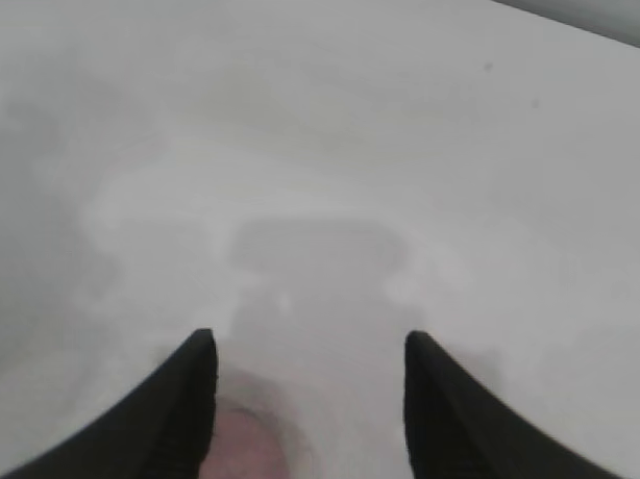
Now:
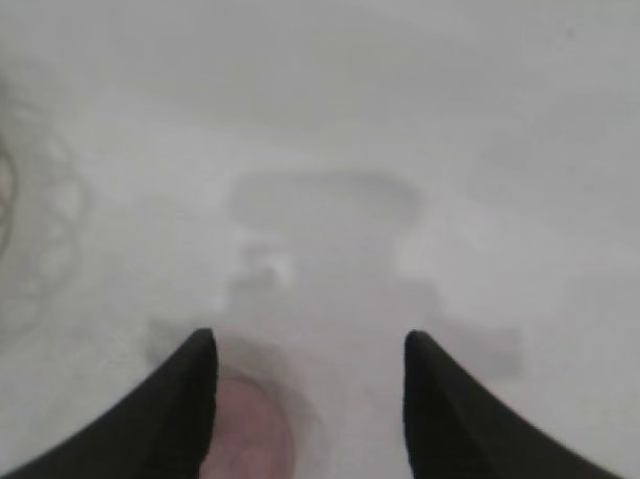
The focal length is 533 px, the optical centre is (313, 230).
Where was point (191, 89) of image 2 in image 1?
[199, 140]
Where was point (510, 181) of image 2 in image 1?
[488, 227]
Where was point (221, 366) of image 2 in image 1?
[221, 397]
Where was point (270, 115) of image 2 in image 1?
[270, 164]
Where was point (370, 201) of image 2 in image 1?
[361, 243]
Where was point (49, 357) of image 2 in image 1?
[58, 389]
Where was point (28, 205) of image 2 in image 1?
[44, 245]
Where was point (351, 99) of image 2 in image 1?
[344, 151]
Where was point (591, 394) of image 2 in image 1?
[566, 425]
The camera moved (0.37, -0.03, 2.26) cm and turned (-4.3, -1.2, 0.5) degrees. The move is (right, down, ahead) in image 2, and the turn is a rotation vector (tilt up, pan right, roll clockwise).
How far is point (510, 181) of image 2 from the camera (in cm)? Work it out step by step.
Same point in image 1: (488, 227)
Lens distortion: small
Without the rotation = (488, 227) rotated by (4.3, 1.2, -0.5) degrees = (501, 185)
Disparity in x = 501 - 510 = -9 px, too small to triangulate
Depth by eye: about 25.7 cm
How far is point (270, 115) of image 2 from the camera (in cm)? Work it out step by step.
Same point in image 1: (270, 164)
Lens distortion: small
Without the rotation = (270, 164) rotated by (4.3, 1.2, -0.5) degrees = (280, 123)
Disparity in x = 280 - 270 = 10 px
Pixels from centre = 280 - 313 = -33 px
Depth = (focal length * move right - pixels from centre * move ahead) / disparity = (533 * 0.37 - (-33) * 2.26) / 10 = (197.21 - (-74.58)) / 10 = 271.79 / 10 = 27.2 cm
